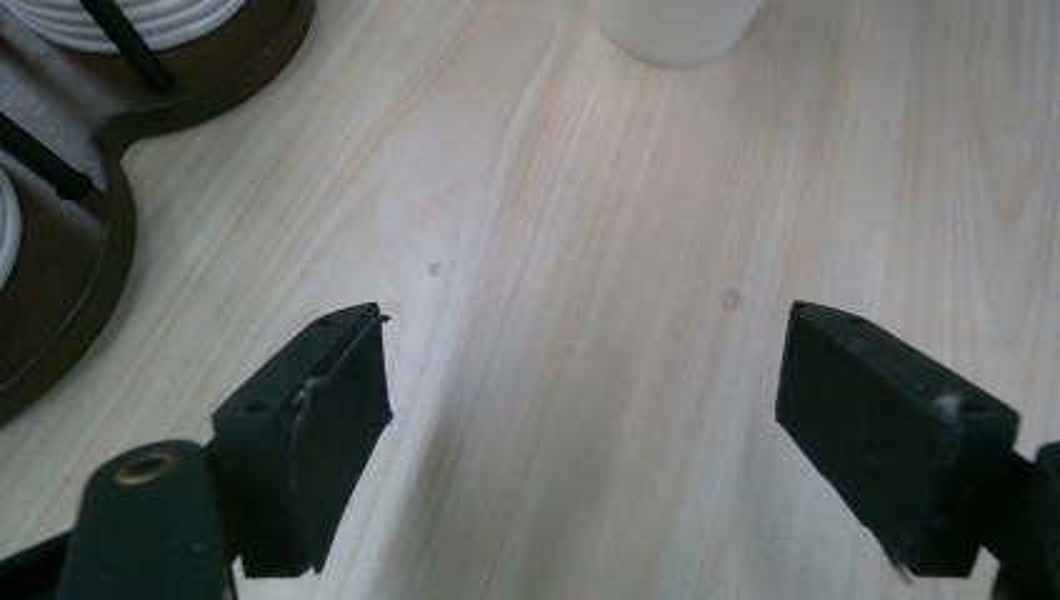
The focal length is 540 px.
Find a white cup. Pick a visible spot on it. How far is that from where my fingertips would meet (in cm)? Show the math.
Where the fingertips would meet: pixel (579, 331), depth ≈ 11.2 cm
White cup: pixel (678, 33), depth ≈ 17.5 cm
Ahead = object depth - fingertip depth = 17.5 - 11.2 = 6.3 cm
Right of the fingertips ≈ 3.8 cm
Down from the fingertips ≈ -9.3 cm
Straight-line distance = √(ahead² + right² + down²) = √(6.3² + 3.8² + (-9.3)²) = 11.9 cm
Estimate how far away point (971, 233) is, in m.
0.169
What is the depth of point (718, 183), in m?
0.169
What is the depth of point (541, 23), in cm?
18.7
